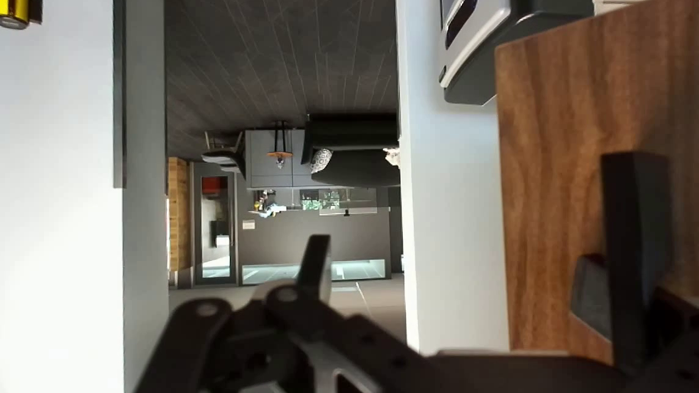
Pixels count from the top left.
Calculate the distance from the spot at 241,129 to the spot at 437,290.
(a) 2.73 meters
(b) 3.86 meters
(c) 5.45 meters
c
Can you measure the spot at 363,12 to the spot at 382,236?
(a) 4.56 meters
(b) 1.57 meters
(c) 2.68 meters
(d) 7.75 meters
a
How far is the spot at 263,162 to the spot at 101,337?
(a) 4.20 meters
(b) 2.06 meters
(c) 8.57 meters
a
